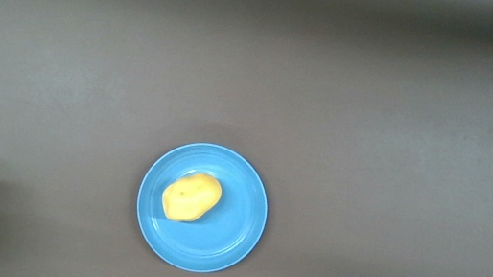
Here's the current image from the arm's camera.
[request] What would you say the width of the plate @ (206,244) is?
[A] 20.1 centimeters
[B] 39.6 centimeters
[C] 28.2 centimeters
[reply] [A] 20.1 centimeters
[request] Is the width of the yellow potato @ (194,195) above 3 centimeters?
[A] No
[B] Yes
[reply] [B] Yes
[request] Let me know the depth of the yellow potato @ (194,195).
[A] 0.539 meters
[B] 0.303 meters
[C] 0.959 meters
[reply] [A] 0.539 meters
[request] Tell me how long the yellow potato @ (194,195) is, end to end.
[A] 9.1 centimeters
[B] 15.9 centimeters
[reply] [A] 9.1 centimeters
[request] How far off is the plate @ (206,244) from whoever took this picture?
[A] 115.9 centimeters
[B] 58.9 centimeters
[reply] [B] 58.9 centimeters
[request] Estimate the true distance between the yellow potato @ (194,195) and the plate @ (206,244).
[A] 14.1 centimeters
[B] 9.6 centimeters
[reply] [B] 9.6 centimeters
